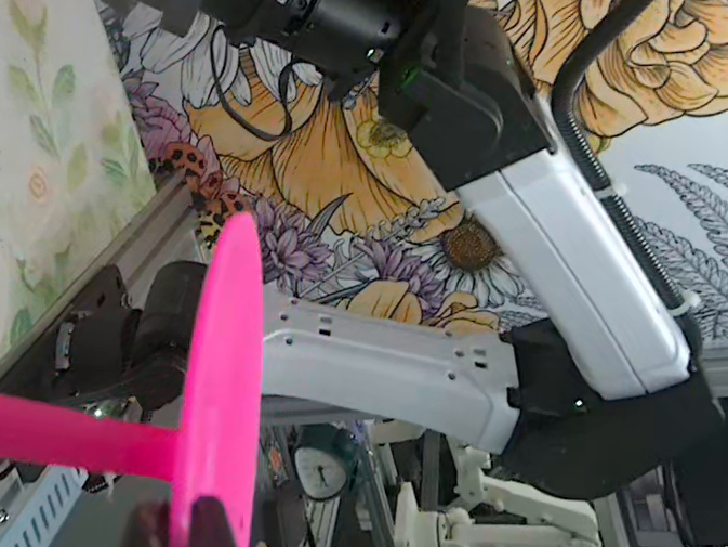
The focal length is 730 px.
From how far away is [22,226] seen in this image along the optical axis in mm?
534

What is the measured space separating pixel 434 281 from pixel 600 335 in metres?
0.398

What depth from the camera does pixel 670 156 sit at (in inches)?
30.90

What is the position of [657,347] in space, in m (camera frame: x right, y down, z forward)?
(0.156, 0.032, 0.481)

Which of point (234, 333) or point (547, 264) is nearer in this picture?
point (234, 333)

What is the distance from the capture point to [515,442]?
545 millimetres

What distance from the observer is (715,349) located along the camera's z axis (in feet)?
2.844

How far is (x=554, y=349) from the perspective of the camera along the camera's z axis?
524mm

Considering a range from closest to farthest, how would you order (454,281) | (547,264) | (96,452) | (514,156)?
(96,452) < (514,156) < (547,264) < (454,281)

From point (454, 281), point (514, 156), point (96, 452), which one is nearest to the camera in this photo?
point (96, 452)

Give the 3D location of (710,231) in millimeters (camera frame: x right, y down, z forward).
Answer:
(318, -48, 814)

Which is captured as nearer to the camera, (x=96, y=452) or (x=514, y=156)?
(x=96, y=452)

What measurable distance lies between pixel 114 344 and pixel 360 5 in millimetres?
314

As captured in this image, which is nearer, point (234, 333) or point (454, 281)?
point (234, 333)

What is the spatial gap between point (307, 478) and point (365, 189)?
44.3 cm

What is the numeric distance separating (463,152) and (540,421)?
0.217 metres

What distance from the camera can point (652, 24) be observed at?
73.2cm

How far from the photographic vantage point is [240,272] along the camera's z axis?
117 millimetres

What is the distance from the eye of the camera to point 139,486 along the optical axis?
2.191 feet

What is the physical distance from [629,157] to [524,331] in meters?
0.322

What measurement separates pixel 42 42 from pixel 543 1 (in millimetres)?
476

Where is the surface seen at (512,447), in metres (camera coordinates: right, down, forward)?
(0.088, 0.101, 0.546)

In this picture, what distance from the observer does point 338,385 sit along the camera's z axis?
1.787 feet
